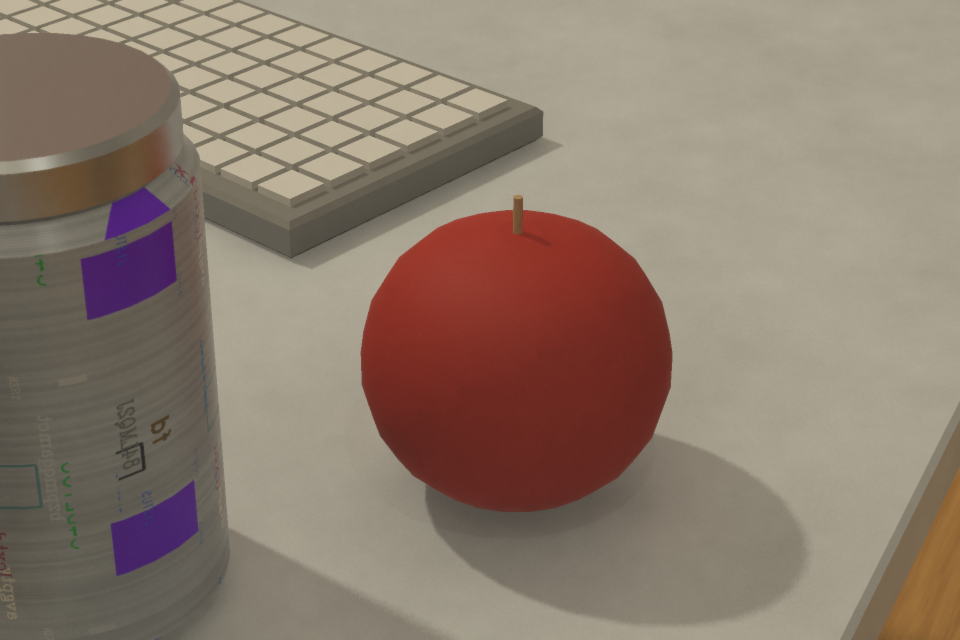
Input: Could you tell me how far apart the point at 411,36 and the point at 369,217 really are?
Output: 0.173 m.
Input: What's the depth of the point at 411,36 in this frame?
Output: 0.836 m.
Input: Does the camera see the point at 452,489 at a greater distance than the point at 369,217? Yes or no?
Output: No.
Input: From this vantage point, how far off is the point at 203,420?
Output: 0.474 m.
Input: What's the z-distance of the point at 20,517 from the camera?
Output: 0.452 m.
